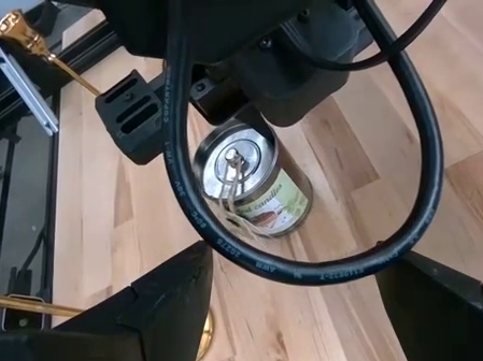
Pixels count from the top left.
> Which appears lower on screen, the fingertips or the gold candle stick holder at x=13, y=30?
the fingertips
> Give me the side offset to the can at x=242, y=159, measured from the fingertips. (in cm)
3cm left
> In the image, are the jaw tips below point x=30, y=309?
no
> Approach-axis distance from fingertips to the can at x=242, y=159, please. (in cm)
16cm
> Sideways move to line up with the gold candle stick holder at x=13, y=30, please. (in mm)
238mm left
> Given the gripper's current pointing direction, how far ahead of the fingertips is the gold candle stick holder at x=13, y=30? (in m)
0.24m
